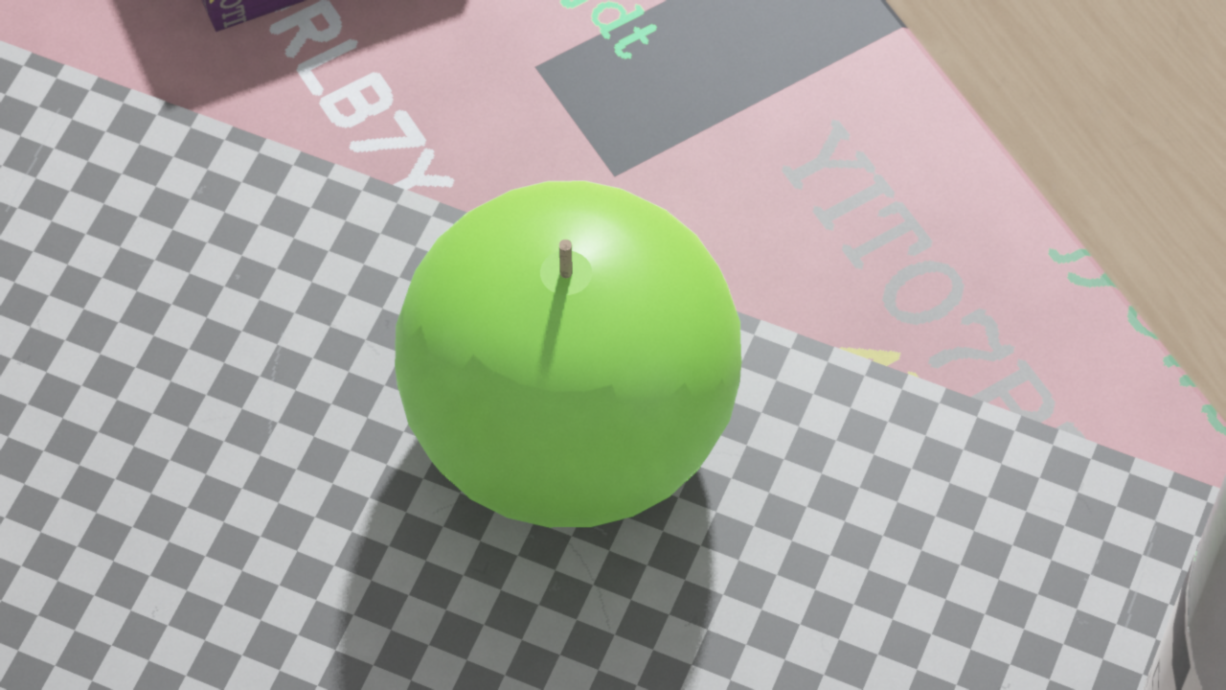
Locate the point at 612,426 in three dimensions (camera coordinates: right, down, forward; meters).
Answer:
(0.000, 0.015, 0.579)

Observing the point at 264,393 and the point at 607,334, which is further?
the point at 264,393

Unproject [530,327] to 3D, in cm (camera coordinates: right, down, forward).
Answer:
(-1.6, -0.3, 57.8)

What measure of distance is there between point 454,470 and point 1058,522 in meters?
0.13

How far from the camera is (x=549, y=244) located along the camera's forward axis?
0.58 meters

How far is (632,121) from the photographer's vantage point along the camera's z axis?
676 millimetres

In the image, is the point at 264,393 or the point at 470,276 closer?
the point at 470,276

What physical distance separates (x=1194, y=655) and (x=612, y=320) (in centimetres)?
16.3

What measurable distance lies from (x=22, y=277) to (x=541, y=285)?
0.14 metres

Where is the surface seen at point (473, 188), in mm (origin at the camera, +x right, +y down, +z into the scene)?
(-30, -34, 668)

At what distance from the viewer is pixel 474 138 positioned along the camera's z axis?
674mm

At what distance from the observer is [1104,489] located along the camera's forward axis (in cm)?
63.0

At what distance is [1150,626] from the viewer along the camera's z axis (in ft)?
2.02

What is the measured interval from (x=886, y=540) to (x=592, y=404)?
0.265ft

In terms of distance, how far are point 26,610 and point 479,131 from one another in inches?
5.73

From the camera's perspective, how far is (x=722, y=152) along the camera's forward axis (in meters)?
0.67

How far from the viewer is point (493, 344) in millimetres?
579

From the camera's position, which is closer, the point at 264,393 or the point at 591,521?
the point at 591,521

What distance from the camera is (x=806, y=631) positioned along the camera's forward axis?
2.016 ft

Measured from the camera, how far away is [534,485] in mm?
587
